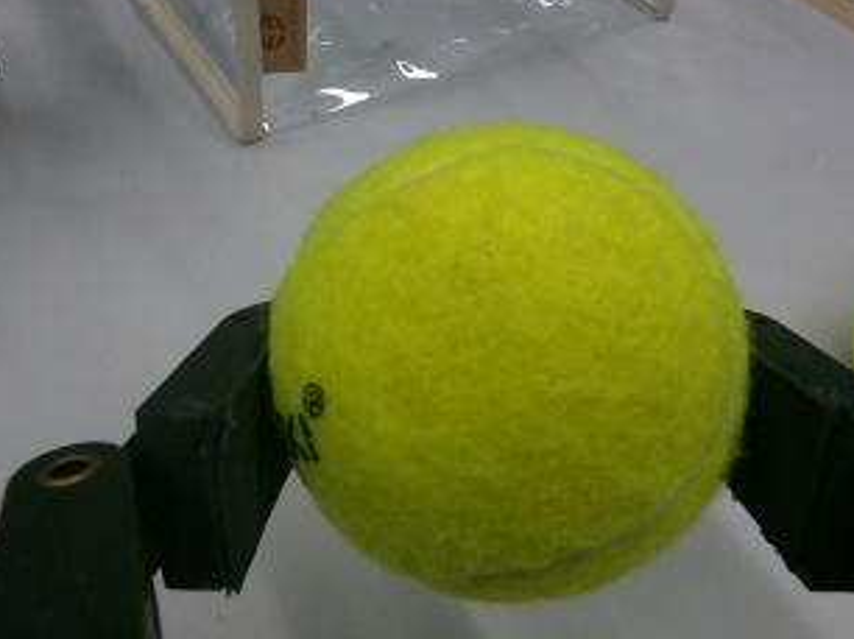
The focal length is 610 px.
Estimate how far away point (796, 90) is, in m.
0.307
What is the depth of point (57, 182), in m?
0.225
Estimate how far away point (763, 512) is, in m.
0.081
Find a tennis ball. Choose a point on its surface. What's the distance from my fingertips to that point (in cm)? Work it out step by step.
Where the fingertips would meet: pixel (490, 338), depth ≈ 11.2 cm
Tennis ball: pixel (506, 339), depth ≈ 6.3 cm
Ahead = object depth − fingertip depth = 6.3 − 11.2 = -4.9 cm
Right of the fingertips ≈ -0.2 cm
Down from the fingertips ≈ -0.3 cm
Distance = √(ahead² + right² + down²) = √((-4.9)² + (-0.2)² + (-0.3)²) = 4.9 cm
